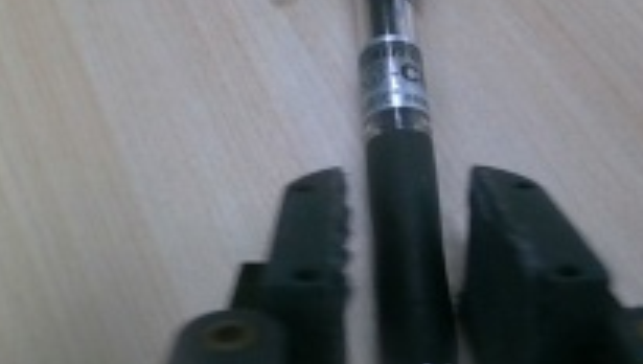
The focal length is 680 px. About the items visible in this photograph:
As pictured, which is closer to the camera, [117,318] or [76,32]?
[117,318]

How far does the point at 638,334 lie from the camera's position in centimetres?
6.7

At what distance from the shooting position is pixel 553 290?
70 millimetres

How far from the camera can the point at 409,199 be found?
0.095 meters

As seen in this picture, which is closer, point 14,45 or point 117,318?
point 117,318

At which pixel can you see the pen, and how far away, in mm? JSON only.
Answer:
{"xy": [396, 95], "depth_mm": 106}

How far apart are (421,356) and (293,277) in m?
0.023

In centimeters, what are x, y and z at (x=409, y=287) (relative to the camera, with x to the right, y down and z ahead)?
(1.2, 1.4, 9.0)

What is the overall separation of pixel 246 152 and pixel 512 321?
2.51 inches

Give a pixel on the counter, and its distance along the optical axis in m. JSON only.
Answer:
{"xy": [1, 48], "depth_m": 0.140}

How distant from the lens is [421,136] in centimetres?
10.1

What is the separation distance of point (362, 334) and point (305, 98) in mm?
53

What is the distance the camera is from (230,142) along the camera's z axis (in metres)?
0.126

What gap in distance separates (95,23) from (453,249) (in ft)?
0.295

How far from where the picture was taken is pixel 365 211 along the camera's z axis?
10.0cm

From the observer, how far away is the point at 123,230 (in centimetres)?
12.0

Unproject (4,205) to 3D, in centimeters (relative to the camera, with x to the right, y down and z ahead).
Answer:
(-5.7, 0.4, 12.3)

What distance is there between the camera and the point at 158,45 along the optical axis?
0.138 m

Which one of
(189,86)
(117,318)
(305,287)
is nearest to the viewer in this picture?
(305,287)
